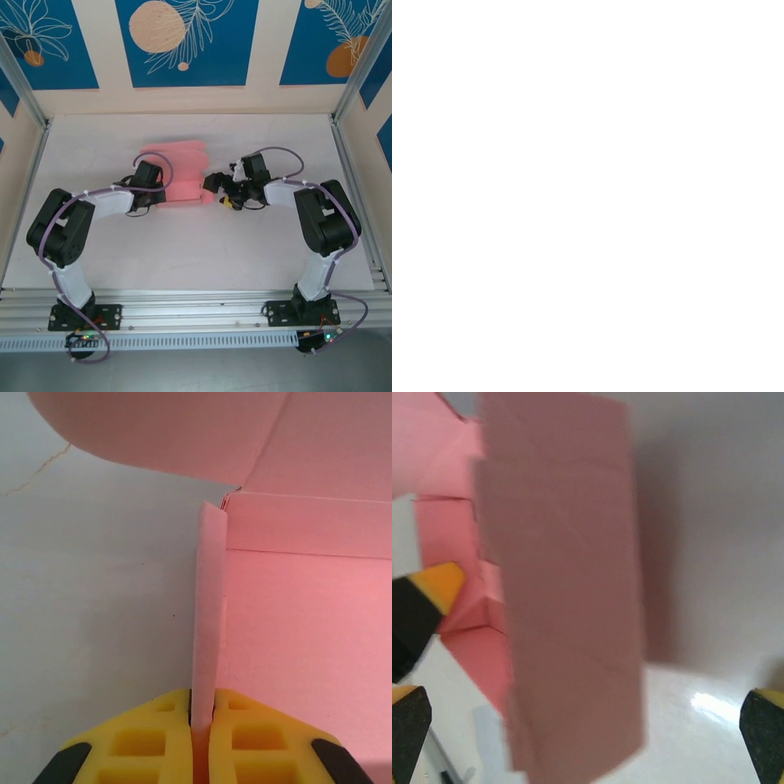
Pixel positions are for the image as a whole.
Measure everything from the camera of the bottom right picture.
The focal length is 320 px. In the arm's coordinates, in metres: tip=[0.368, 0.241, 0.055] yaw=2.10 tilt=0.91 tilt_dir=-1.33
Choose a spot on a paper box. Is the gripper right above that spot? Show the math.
Paper box: pixel (566, 595)
Spot straight below the gripper: (585, 702)
Gap right in the picture ≈ 0.001 m
Gap up in the picture ≈ 0.034 m
Picture right, in the arm's axes = (cos(yaw), sin(yaw)) = (cos(2.10), sin(2.10)) = (-0.505, 0.863)
Picture up, in the arm's axes = (-sin(yaw), cos(yaw)) = (-0.863, -0.505)
Move = gap right · picture right + gap up · picture up = 0.001 · (-0.505, 0.863) + 0.034 · (-0.863, -0.505) = (-0.030, -0.016) m
New position = tip + move = (0.368, 0.241) + (-0.030, -0.016) = (0.338, 0.225) m
Length of the move = √((-0.030)² + (-0.016)²) = 0.034 m
Lined up (within 0.02 m)? 0.034 ≥ 0.02, so no
